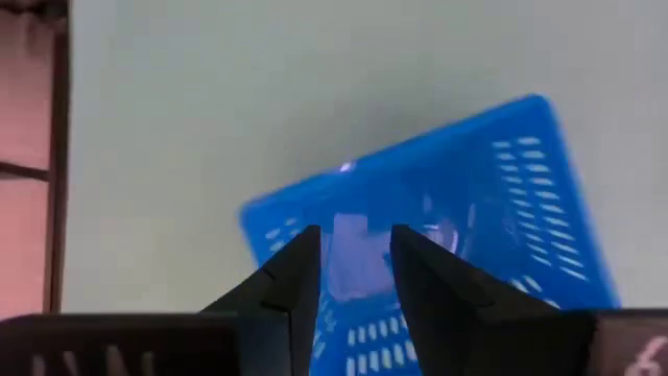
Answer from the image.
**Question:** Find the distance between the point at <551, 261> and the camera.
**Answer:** 190 mm

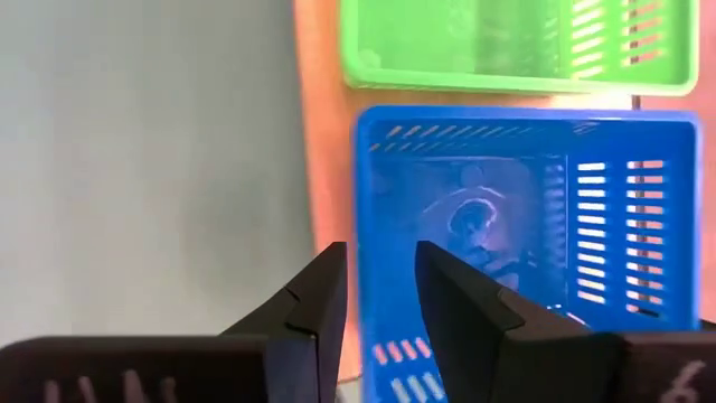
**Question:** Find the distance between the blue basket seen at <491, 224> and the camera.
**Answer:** 198 mm

